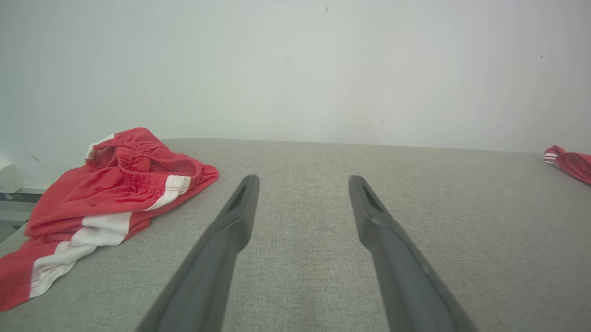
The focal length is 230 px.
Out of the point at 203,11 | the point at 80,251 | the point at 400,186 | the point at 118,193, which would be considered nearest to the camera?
the point at 80,251

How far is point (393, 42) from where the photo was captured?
0.51 metres

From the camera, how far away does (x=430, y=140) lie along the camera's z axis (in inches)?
24.76

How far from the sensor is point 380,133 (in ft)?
2.02

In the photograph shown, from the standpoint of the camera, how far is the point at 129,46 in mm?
507

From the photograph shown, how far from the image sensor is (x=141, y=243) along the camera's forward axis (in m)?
0.22

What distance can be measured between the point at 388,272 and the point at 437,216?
0.24 meters

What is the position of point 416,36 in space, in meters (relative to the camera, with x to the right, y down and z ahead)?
(0.283, -0.324, 0.504)

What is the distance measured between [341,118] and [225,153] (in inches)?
13.62

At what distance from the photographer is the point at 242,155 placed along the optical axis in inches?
14.78

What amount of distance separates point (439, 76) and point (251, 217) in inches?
25.65

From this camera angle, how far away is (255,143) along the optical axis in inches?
16.96

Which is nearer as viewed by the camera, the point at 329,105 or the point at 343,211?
the point at 343,211

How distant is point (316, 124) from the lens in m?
0.60

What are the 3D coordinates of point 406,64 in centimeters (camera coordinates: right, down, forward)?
(27.0, -27.0, 53.3)

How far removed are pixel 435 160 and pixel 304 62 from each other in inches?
14.23

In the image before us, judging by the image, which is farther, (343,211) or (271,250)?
(343,211)

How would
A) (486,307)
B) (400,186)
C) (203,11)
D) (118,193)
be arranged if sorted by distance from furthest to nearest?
(203,11) > (400,186) > (118,193) > (486,307)

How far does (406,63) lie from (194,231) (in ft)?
1.92

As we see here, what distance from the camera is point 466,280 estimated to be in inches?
7.70

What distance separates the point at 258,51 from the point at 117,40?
0.33 meters

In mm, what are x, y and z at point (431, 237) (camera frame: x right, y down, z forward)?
(145, 66, 233)

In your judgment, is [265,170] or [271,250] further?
[265,170]
